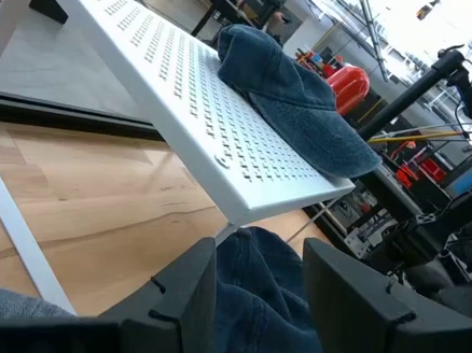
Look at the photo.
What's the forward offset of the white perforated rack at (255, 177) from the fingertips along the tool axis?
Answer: Something like 83 millimeters.
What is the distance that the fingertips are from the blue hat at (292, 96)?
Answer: Roughly 244 millimeters.
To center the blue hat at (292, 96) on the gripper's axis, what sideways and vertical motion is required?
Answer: The gripper should go 48 millimeters right and 27 millimeters up.
